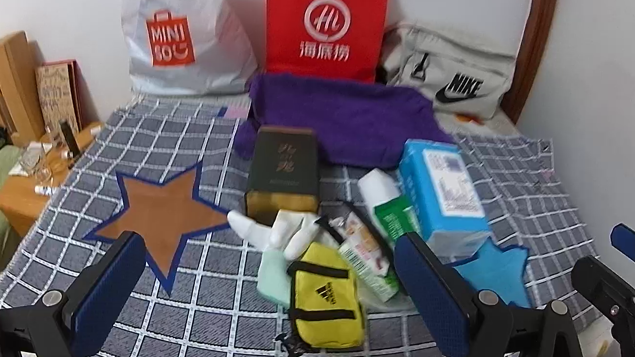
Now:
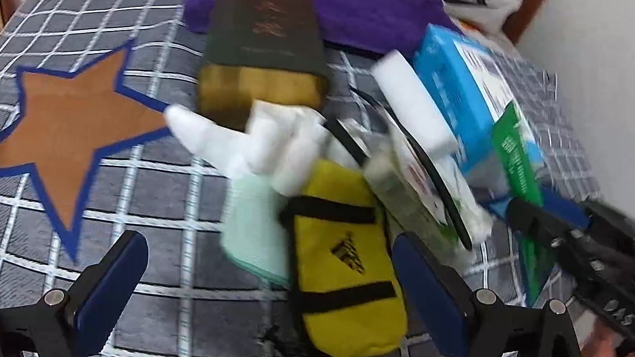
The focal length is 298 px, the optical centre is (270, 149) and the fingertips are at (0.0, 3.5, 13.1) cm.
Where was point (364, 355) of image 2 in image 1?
[330, 347]
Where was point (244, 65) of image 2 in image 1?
[272, 192]
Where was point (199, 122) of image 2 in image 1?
[246, 221]
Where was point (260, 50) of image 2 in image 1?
[281, 181]
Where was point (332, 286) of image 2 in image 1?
[314, 308]
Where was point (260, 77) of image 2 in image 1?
[281, 196]
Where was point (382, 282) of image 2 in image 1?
[346, 310]
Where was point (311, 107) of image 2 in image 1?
[311, 212]
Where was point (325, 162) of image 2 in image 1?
[315, 243]
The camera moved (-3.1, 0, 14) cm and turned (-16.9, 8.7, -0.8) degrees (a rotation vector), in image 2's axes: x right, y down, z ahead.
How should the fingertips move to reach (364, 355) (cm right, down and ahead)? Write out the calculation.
Match in image 1: (330, 347)
Lens distortion: too large to triangulate
Depth by eye ≈ 11.3 cm
Right of the camera ≈ 4.5 cm
Down from the camera ≈ 9.9 cm
From the fingertips = (right, down, depth) - fingertips = (4.5, 9.9, 11.3) - (0.0, 3.5, 13.1) = (4.5, 6.4, -1.8) cm
Is that point where the fingertips would close? no
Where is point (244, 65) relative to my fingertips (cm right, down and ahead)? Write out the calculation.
Match in image 1: (272, 192)
Lens distortion: too large to triangulate
Depth by eye ≈ 16.1 cm
Right of the camera ≈ -1.4 cm
Down from the camera ≈ -4.7 cm
From the fingertips = (right, down, depth) - fingertips = (-1.4, -4.7, 16.1) - (0.0, 3.5, 13.1) = (-1.4, -8.2, 3.0) cm
Is that point where the fingertips would close? no
